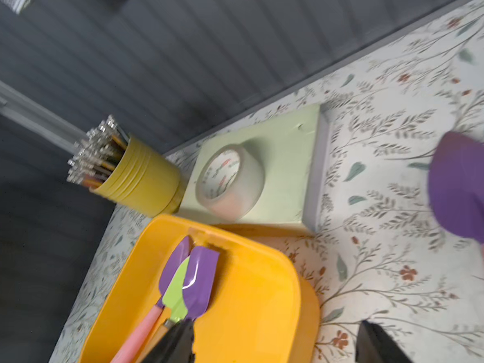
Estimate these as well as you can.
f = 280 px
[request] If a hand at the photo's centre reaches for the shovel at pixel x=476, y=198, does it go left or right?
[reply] Right.
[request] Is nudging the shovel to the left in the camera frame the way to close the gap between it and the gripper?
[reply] Yes.
